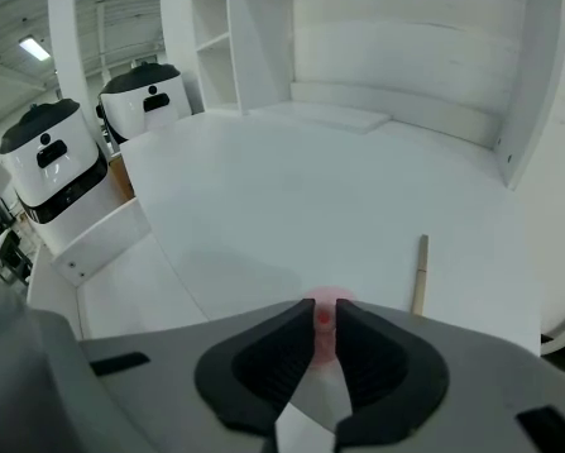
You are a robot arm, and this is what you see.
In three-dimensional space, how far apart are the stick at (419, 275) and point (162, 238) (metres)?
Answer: around 0.242 metres
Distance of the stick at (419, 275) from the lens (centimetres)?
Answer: around 12.3 centimetres
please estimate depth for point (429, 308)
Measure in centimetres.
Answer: around 10.4 centimetres
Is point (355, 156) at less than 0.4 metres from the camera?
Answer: yep
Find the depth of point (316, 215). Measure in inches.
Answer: around 7.4 inches
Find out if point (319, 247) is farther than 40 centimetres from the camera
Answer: nope
